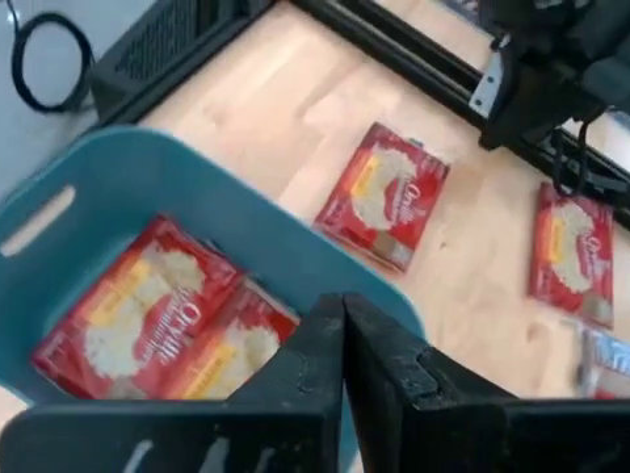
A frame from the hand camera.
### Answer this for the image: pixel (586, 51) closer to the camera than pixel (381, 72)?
Yes

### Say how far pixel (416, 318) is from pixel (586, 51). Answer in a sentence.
It comes to 21.7 cm.

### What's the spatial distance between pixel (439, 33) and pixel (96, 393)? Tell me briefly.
roughly 60.7 cm

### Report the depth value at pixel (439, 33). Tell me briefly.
61.0 cm or so.

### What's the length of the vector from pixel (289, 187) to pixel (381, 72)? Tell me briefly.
Approximately 22.5 cm.

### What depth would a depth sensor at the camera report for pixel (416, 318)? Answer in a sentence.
I'd estimate 28.9 cm.

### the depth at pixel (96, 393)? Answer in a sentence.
It's 30.0 cm away.

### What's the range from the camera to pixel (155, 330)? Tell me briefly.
About 33.0 cm.

